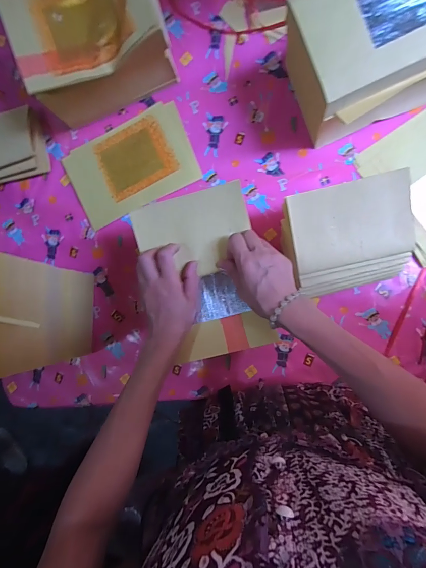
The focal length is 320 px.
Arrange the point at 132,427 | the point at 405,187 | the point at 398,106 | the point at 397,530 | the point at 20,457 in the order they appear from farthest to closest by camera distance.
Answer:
1. the point at 20,457
2. the point at 398,106
3. the point at 405,187
4. the point at 132,427
5. the point at 397,530

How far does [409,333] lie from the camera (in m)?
0.563

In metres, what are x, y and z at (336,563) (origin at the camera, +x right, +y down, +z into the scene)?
(0.075, 0.169, 0.194)

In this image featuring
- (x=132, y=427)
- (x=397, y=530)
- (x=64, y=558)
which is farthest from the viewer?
(x=132, y=427)

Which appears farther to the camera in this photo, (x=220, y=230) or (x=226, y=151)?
(x=226, y=151)

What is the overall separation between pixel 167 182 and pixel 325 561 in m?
0.577

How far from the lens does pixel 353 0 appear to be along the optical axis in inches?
16.02

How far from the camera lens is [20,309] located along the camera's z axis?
449 millimetres

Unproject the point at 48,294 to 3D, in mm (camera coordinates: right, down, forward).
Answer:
(-257, 17, 499)

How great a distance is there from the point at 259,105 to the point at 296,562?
64.0 centimetres

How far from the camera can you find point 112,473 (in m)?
0.359

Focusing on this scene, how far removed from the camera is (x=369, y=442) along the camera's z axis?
0.334m

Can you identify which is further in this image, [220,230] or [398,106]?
[398,106]

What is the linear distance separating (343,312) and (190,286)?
11.81 inches

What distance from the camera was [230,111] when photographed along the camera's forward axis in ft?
1.969

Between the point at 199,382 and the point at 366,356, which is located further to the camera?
the point at 199,382

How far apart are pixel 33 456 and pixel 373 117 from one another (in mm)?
1758

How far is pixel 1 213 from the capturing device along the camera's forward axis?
66.0 centimetres

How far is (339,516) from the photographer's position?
0.219m

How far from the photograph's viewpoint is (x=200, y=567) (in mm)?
197

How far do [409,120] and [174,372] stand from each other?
61.9 cm

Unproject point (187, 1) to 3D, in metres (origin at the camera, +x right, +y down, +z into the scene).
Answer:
(-0.048, -0.529, 0.600)

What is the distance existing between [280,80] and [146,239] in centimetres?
39.9
